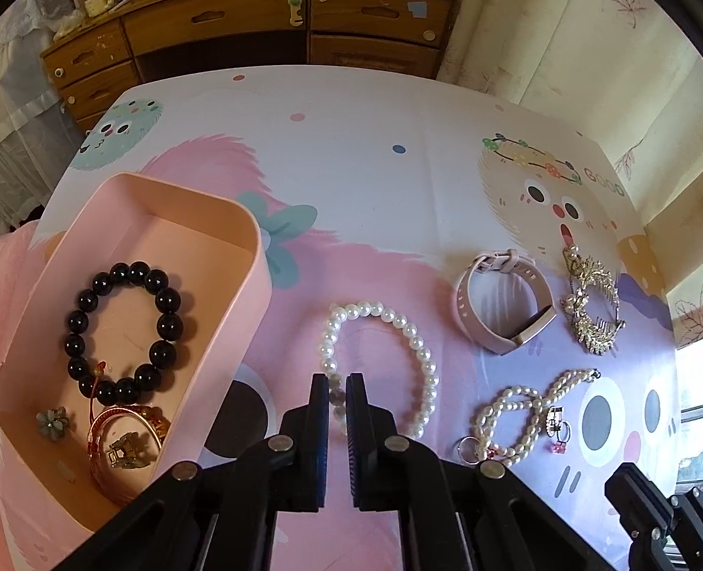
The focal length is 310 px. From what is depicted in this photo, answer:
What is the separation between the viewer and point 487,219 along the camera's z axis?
209 millimetres

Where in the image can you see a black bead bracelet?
(163, 297)

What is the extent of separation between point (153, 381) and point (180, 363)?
19 mm

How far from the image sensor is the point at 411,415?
0.149 m

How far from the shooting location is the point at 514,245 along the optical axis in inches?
7.99

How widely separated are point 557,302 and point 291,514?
0.717 ft

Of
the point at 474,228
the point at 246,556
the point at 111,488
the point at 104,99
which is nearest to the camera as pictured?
the point at 246,556

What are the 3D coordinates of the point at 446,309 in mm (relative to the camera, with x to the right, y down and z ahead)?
(56, 13, 176)

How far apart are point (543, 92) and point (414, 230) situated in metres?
0.346

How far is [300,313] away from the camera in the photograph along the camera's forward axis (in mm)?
166

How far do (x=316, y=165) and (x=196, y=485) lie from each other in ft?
0.681

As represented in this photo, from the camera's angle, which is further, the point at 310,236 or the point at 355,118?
the point at 355,118

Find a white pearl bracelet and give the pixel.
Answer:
(413, 337)

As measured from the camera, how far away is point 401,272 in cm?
18.3

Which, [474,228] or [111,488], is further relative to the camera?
[474,228]

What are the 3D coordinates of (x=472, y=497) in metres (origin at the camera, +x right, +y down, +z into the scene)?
(0.032, 0.053, 0.061)

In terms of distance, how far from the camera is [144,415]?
12.4cm

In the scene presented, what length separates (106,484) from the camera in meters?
0.105

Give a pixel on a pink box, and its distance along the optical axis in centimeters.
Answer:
(238,327), 13.0 centimeters

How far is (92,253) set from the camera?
0.478 ft

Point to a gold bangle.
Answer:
(133, 422)
